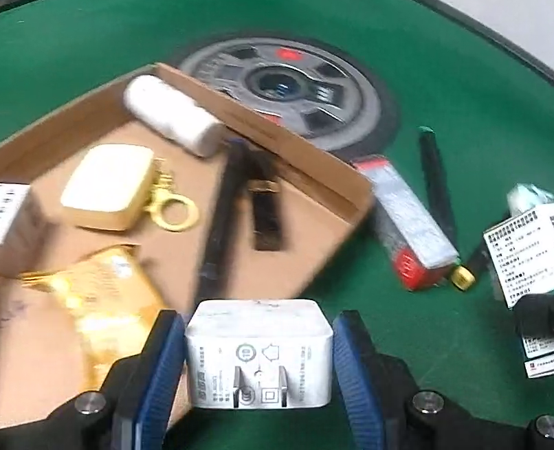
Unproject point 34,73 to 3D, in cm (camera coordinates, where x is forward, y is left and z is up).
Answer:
(36.1, 24.7, 15.4)

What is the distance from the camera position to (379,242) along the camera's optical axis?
0.278 metres

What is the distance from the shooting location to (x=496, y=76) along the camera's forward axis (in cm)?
48.2

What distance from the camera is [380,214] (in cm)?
26.8

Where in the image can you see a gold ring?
[159,218]

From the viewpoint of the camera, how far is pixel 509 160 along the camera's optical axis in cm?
36.3

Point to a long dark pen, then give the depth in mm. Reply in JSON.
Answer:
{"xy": [216, 222], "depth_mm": 249}

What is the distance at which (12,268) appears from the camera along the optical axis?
210 mm

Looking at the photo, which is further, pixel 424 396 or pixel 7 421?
pixel 7 421

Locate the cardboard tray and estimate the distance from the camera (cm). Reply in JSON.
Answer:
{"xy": [316, 166], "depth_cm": 27.3}

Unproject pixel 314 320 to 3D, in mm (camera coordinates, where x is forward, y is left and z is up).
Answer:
(120, -11, -28)

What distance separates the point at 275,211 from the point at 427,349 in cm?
12.4

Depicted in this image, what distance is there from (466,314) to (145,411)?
0.750 ft

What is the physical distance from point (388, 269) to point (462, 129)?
20.4cm

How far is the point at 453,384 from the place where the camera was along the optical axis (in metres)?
0.218

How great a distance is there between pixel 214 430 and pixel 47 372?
3.61 inches

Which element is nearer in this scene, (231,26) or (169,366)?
(169,366)

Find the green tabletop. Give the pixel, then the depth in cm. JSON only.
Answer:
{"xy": [501, 105], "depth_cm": 43.1}

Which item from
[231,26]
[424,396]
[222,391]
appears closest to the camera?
[424,396]

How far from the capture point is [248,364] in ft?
0.351

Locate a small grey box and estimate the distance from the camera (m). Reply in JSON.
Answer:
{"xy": [2, 222], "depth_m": 0.198}

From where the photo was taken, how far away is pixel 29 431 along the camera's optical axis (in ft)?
0.229

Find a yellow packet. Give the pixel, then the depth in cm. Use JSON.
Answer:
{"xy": [102, 297], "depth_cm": 18.8}
